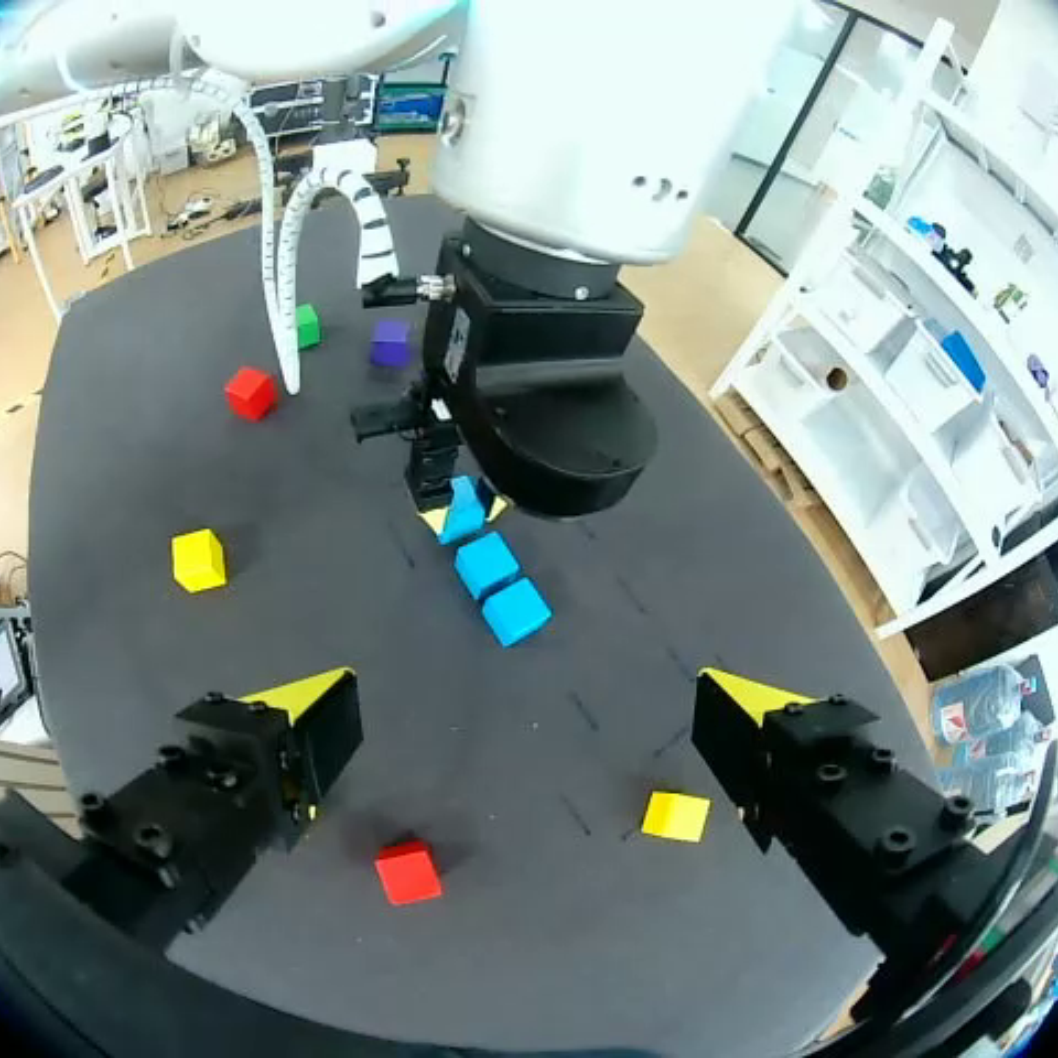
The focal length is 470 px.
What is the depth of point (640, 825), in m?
0.260
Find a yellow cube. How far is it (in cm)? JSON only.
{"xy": [199, 560], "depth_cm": 24.2}
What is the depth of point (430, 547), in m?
0.324
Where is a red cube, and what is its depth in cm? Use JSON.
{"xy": [408, 876], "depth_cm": 18.9}
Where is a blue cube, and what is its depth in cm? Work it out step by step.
Position in the image: (516, 611)
Opposite edges: (492, 627), (540, 595)
Apparent span = sqrt((540 - 492)^2 + (627 - 595)^2) = 58 px
Real span ≈ 3.6 cm
Depth = focal length * real span / apparent span = 470 * 3.6 / 58 = 29.2 cm
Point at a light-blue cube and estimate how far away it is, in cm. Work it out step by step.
Position in the image: (488, 563)
Opposite edges: (461, 579), (510, 549)
Apparent span = sqrt((510 - 461)^2 + (579 - 549)^2) = 57 px
Real span ≈ 3.7 cm
Depth = focal length * real span / apparent span = 470 * 3.7 / 57 = 30.5 cm
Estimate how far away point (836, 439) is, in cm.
153.3
